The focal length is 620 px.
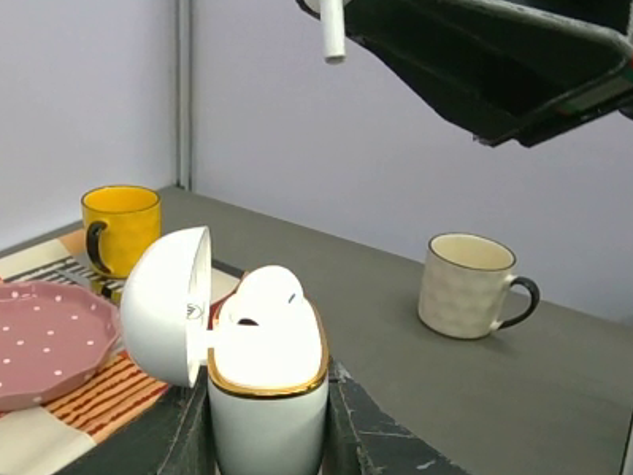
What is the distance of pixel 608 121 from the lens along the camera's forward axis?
2.401ft

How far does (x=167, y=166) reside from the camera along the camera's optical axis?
3.400 ft

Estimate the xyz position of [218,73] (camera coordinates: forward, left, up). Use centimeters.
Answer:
(97.5, 15.4, 25.1)

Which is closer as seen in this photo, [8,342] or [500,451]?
[500,451]

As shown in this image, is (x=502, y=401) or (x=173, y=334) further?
(x=502, y=401)

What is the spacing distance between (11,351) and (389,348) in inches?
14.42

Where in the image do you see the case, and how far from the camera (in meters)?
(267, 405), 0.103 meters

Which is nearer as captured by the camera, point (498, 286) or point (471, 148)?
point (498, 286)

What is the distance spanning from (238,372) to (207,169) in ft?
3.166

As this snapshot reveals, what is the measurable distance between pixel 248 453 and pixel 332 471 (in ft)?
0.050

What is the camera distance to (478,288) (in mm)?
634

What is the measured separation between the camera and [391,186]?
0.887 metres

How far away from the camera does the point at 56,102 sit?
808mm

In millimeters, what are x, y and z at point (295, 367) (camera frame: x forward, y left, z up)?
(107, 4, -23)

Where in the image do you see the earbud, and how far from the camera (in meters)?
[326,5], 0.162 meters

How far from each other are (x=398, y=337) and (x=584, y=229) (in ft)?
0.956

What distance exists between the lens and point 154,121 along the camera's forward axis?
0.982 m

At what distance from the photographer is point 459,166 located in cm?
83.1

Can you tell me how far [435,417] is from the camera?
0.542 metres
